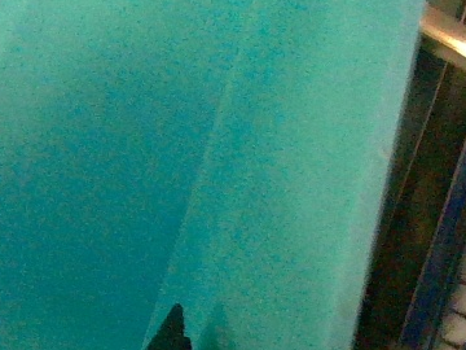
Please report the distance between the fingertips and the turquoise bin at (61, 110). 100 millimetres
